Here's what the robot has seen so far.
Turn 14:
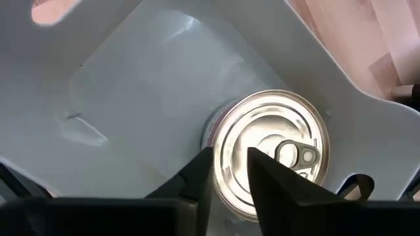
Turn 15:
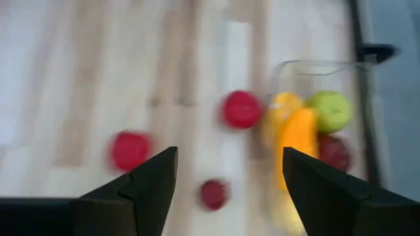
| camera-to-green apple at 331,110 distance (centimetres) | 33.4 |
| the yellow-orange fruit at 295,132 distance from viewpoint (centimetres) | 26.9 |
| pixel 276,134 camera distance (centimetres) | 28.9 |
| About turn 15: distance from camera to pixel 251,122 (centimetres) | 33.2 |
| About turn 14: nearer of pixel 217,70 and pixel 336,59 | pixel 217,70 |
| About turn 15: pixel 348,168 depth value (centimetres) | 32.4 |
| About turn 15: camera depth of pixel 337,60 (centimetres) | 43.7 |
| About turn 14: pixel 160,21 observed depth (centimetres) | 15.4 |
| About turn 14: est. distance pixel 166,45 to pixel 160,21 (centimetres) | 1.7 |
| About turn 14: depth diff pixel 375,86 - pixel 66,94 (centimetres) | 6.9 |
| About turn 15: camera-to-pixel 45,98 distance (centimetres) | 34.0 |
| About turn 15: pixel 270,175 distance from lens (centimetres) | 36.6 |
